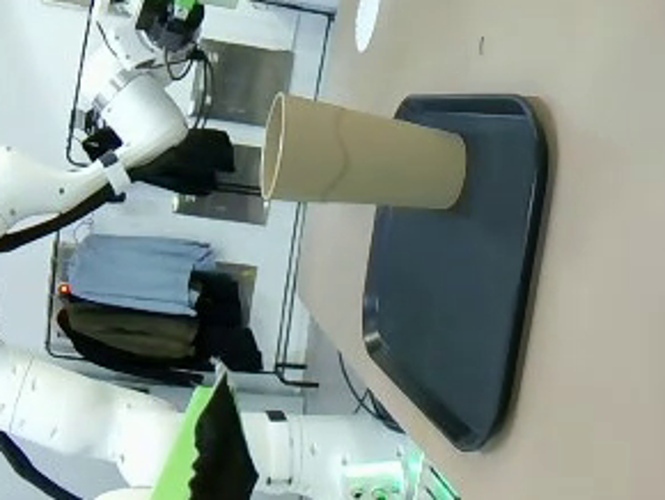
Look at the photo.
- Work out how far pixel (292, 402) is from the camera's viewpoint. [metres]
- About 4.67 meters.
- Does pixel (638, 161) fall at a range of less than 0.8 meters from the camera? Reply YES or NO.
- YES
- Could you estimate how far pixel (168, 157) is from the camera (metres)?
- I'd say 4.18 meters.
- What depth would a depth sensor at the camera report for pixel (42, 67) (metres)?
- The depth is 4.19 meters.
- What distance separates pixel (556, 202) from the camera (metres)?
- Close to 0.53 meters.
